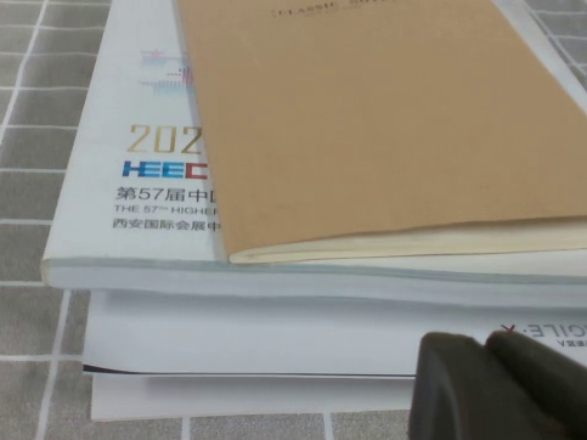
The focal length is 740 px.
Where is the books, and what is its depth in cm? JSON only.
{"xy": [297, 162], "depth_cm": 27.5}
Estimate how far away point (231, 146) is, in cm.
28.5
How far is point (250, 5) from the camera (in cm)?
38.1
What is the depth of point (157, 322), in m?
0.25
